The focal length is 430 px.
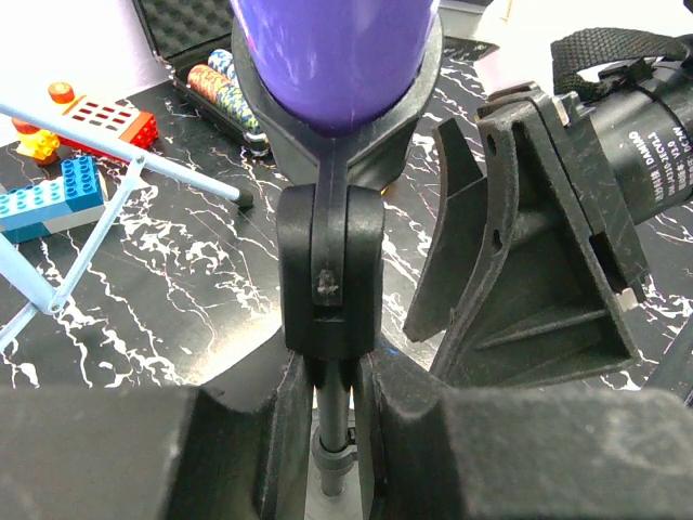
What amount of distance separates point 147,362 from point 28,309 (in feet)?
0.331

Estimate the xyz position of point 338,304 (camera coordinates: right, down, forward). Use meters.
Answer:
(0.000, 0.008, 0.085)

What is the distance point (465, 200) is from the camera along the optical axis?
22.1 centimetres

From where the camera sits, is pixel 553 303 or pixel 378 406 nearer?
pixel 378 406

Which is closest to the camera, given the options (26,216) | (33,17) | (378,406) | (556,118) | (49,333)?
(378,406)

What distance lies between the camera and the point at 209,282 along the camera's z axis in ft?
1.381

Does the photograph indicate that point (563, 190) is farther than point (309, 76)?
Yes

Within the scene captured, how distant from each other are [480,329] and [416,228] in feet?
1.028

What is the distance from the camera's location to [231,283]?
0.420 m

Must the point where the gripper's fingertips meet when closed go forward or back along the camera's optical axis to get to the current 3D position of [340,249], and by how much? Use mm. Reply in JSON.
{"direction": "back", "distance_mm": 71}

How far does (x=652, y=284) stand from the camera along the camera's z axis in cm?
42.5

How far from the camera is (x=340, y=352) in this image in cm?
9.3

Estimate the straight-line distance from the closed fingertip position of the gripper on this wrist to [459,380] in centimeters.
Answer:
6.0

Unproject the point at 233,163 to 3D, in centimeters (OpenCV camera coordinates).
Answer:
(-13.1, -12.5, 52.8)

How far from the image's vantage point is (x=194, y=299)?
408 mm

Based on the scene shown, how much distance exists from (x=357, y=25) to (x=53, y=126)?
0.300 meters

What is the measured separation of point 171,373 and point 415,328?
0.232 meters

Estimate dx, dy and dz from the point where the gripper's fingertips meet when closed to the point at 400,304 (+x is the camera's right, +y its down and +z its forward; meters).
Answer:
(0.061, 0.021, 0.258)

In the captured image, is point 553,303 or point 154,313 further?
point 154,313

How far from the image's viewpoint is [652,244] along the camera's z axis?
0.457 m

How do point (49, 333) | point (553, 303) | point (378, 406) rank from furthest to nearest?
1. point (49, 333)
2. point (553, 303)
3. point (378, 406)

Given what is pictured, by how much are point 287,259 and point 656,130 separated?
0.499 feet

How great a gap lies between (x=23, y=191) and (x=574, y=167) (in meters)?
0.500

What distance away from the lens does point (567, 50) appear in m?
0.151

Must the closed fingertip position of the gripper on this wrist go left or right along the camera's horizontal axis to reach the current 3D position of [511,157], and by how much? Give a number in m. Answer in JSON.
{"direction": "right", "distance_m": 0.055}

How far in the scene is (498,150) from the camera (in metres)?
0.133

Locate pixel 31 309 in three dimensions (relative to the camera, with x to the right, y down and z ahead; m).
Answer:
(-0.248, 0.037, 0.339)
